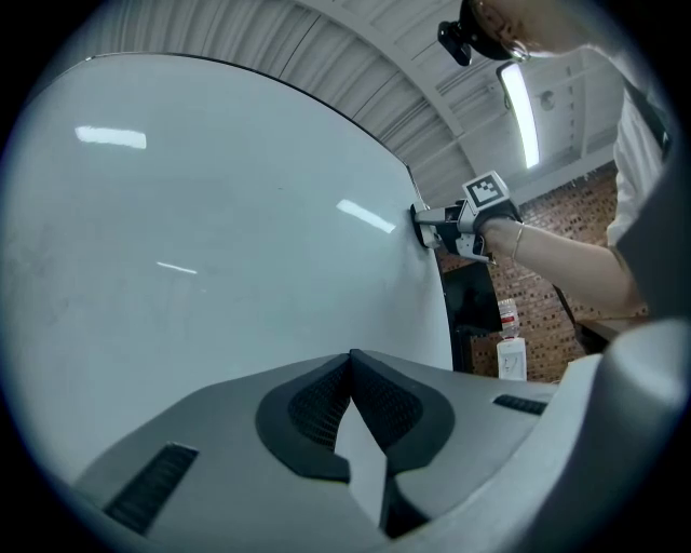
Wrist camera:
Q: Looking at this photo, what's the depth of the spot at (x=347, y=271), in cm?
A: 17.8cm
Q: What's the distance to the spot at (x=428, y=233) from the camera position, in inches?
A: 12.7in
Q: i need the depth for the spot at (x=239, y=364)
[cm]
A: 9.2cm
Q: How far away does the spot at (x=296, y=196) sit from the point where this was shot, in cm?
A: 16.3cm
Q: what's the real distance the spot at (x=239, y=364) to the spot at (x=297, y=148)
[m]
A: 0.254m
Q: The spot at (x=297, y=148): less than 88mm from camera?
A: No
